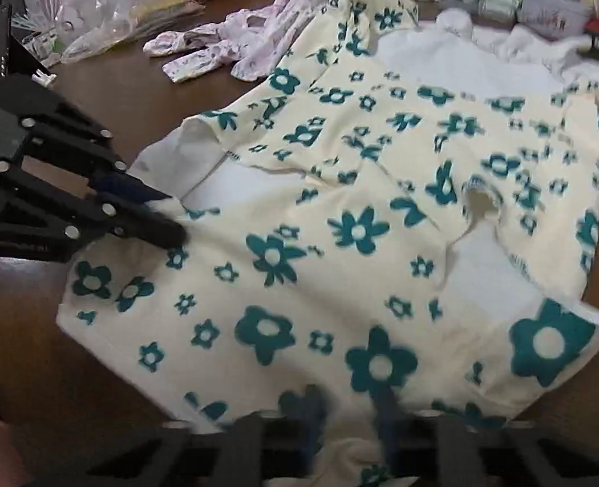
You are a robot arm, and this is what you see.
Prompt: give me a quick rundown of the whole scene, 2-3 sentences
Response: A cream garment with a green flower print is spread out on a dark brown surface, with a black robotic gripper reaching onto it from the left. Blurry dark gripper tips show along the bottom edge. Behind it are a pale pink patterned garment, some white fabric and clear plastic packaging.

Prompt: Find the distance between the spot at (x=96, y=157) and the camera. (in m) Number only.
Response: 0.210

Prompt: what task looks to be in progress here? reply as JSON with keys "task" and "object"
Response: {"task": "handling or folding clothing", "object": "cream garment with green flower print"}

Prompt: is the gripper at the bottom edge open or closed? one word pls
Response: Open

